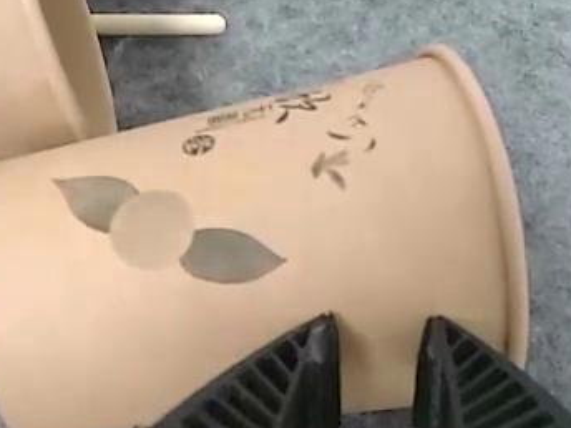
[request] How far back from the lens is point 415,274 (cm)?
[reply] about 14.0 centimetres
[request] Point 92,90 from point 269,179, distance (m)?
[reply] about 0.082 metres
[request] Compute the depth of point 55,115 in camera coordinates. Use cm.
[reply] about 16.1 centimetres
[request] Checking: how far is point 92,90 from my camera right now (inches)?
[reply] about 8.1 inches
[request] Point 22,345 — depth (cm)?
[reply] about 14.7 centimetres
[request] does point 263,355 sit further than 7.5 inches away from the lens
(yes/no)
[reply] no
